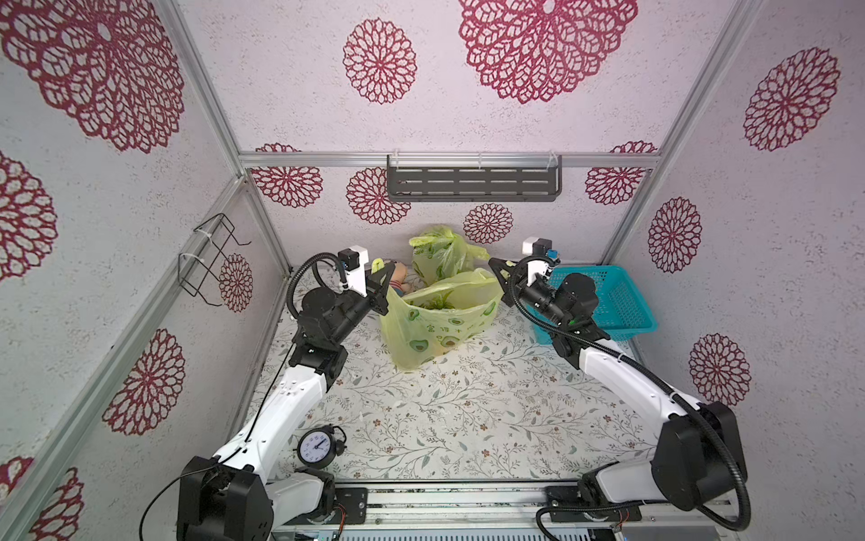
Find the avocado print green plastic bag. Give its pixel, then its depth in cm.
(440, 253), 96.8 cm
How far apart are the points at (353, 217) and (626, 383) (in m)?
0.917
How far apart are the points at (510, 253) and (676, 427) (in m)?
0.889
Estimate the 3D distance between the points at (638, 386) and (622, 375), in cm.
2.9
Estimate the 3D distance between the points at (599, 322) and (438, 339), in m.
0.558
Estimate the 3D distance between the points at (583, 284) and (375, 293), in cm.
37.6
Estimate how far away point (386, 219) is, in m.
1.126
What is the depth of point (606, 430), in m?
0.867
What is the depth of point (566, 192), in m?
1.057
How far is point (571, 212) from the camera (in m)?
1.118
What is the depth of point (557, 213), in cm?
111.5
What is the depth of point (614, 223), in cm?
114.8
